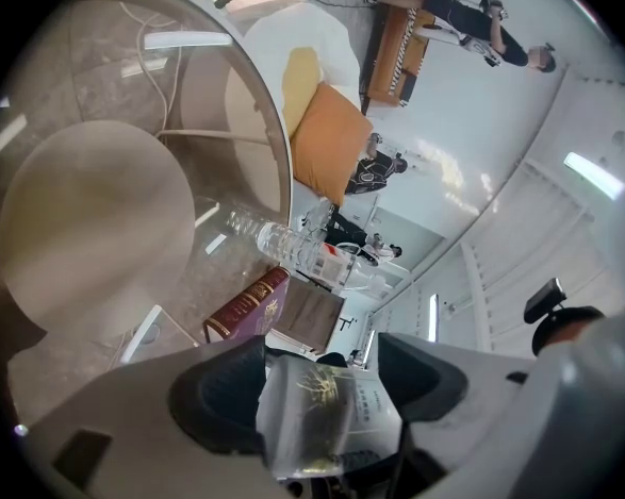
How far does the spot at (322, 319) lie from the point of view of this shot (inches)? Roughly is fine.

Roughly 49 inches from the viewpoint.

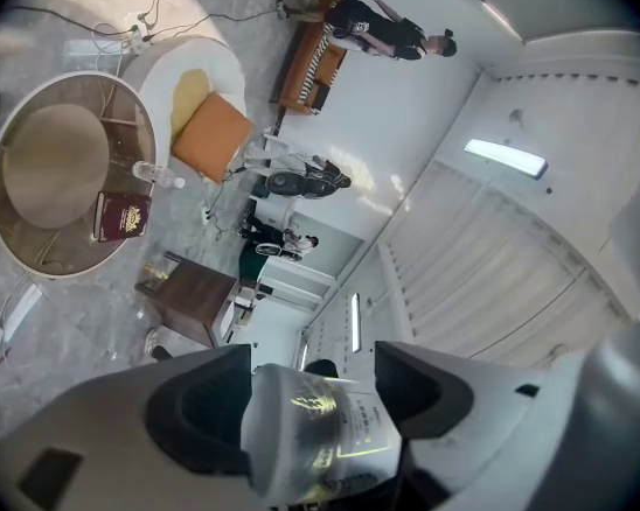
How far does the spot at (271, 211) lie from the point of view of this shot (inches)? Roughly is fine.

Roughly 132 inches from the viewpoint.

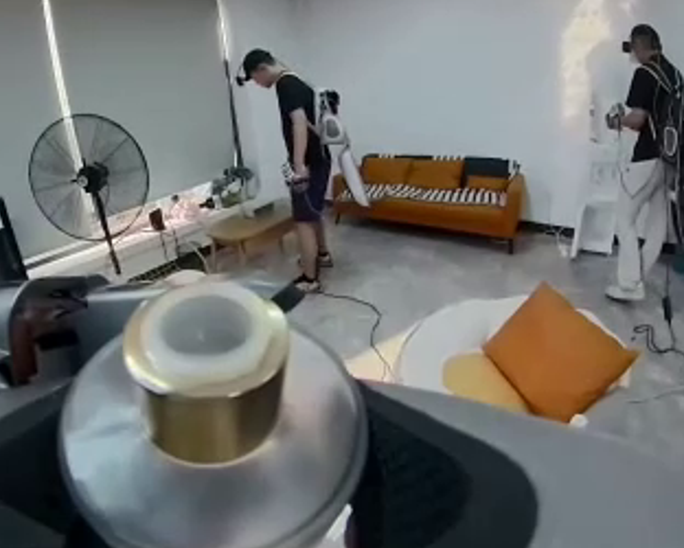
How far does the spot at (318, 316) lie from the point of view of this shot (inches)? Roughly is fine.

Roughly 91 inches from the viewpoint.

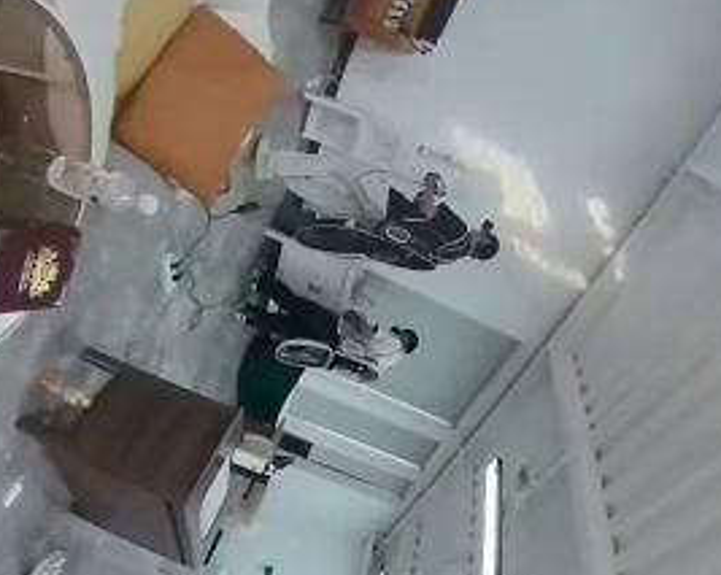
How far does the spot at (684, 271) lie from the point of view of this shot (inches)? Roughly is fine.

Roughly 101 inches from the viewpoint.

